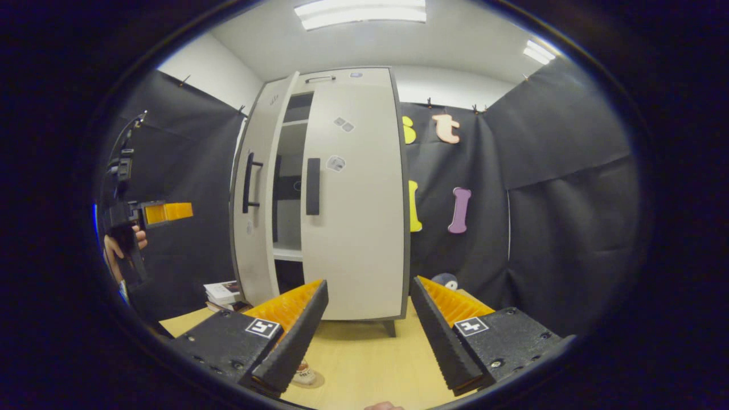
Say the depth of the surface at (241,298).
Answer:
The surface at (241,298) sits about 43.5 cm away.
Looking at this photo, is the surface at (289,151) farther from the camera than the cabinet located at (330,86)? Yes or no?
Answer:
Yes.
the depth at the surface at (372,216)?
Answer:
Looks like 44.3 cm.
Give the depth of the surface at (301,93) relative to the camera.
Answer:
I'd estimate 49.5 cm.
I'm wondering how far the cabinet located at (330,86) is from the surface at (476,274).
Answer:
approx 136.5 cm
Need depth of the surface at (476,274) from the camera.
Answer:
The depth is 95.6 cm.
